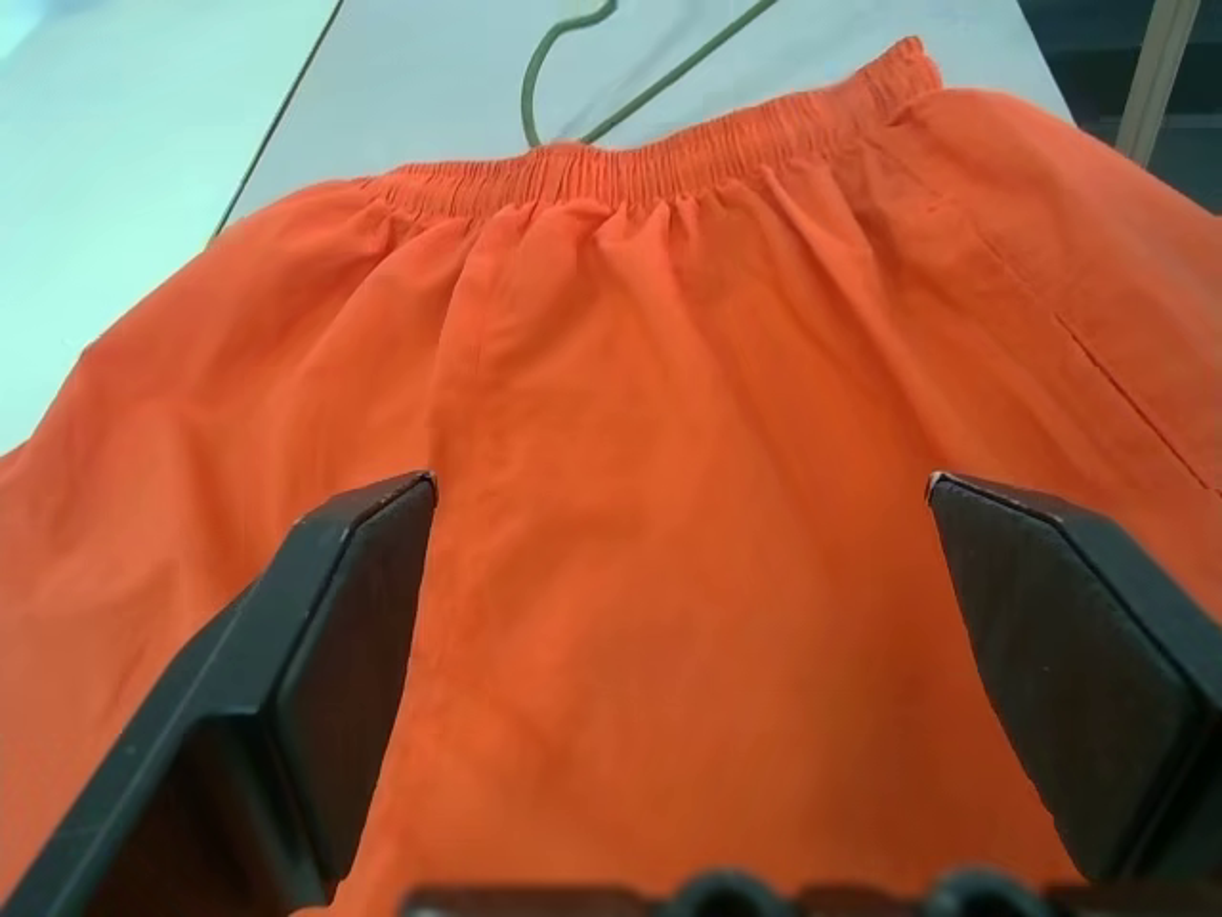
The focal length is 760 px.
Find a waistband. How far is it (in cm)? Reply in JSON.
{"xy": [804, 125], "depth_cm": 25.3}
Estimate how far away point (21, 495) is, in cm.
21.4
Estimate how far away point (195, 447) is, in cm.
21.7
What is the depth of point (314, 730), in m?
0.065
